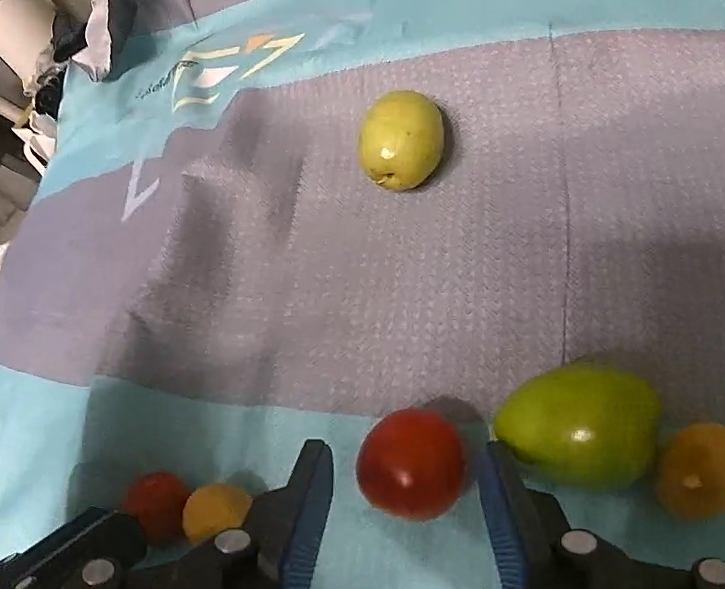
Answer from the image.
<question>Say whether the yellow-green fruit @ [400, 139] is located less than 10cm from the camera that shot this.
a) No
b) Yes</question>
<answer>a</answer>
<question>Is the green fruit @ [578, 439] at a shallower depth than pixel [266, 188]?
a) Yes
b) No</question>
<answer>a</answer>
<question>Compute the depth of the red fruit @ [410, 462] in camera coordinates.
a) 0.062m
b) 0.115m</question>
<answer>b</answer>
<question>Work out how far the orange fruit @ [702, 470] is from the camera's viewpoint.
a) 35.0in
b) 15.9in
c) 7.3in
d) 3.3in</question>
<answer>d</answer>
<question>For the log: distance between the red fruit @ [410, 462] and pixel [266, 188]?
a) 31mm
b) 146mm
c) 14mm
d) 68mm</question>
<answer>b</answer>
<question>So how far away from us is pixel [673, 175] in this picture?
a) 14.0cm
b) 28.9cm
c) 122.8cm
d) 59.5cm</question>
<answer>a</answer>
